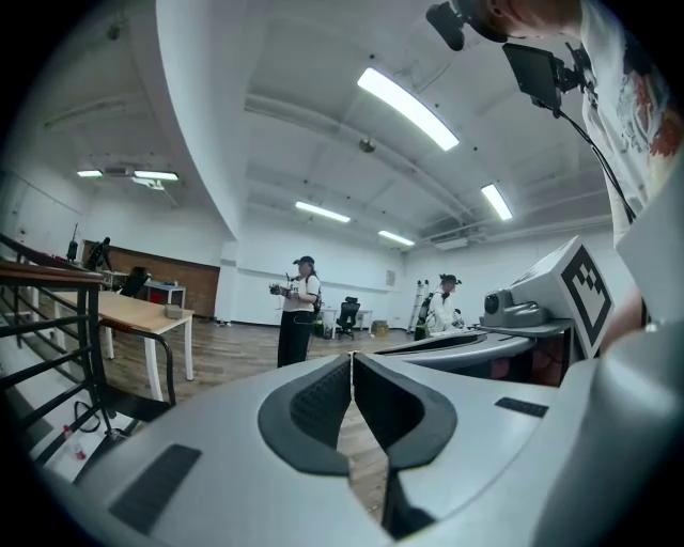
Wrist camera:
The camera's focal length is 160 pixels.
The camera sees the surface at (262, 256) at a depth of 408 centimeters.
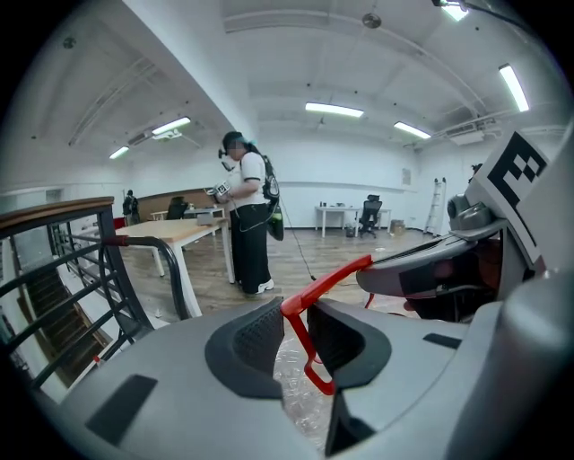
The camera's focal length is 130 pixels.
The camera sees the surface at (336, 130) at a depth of 351 centimeters.
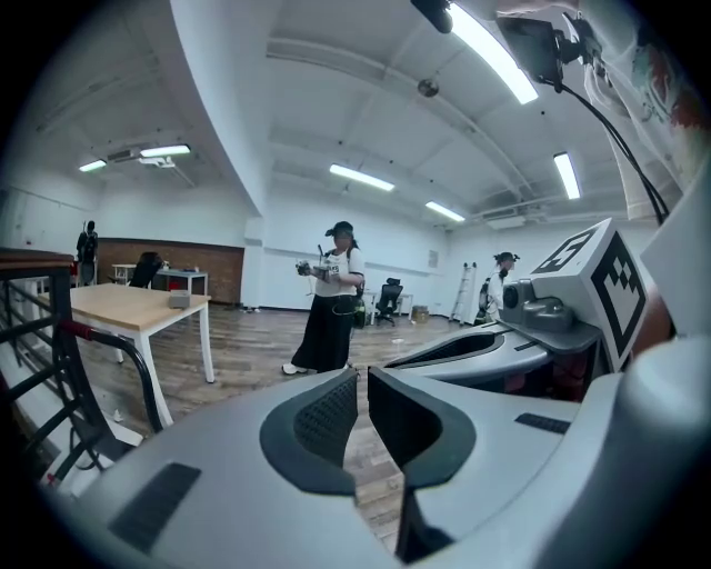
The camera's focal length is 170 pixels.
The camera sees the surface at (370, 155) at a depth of 287 centimeters.
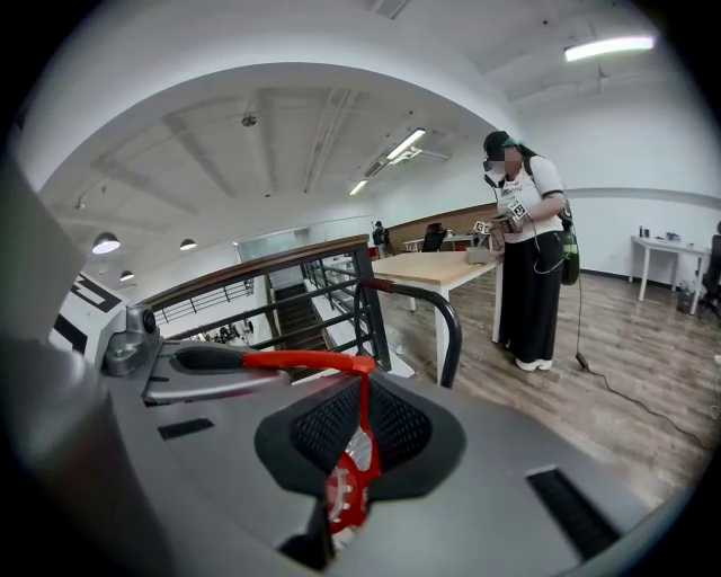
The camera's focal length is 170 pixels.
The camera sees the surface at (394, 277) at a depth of 102 centimeters.
